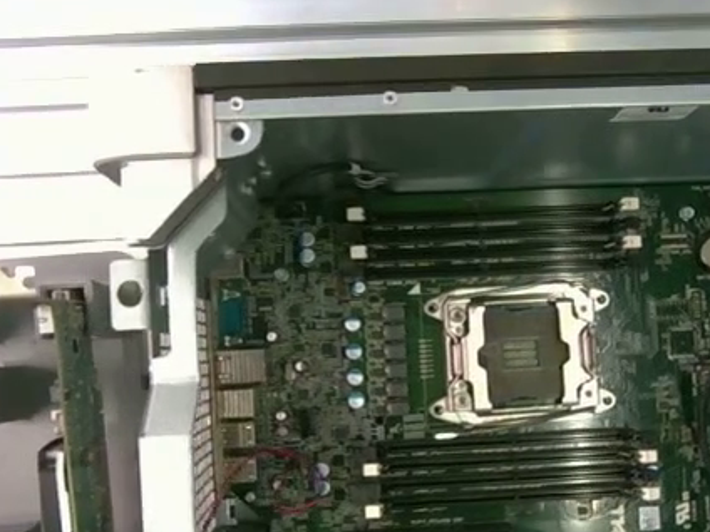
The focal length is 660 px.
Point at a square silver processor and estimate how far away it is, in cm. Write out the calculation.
Pixel: (518, 342)
Endpoints: (446, 359), (594, 349)
Size in pixels = √((594 - 446)² + (359 - 349)²) = 148 px
True size ≈ 8.2 cm
Depth = focal length × true size / size in pixels = 660 × 8.2 / 148 = 36.6 cm
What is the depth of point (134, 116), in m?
0.212
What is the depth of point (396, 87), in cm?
21.6
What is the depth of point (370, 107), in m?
0.216
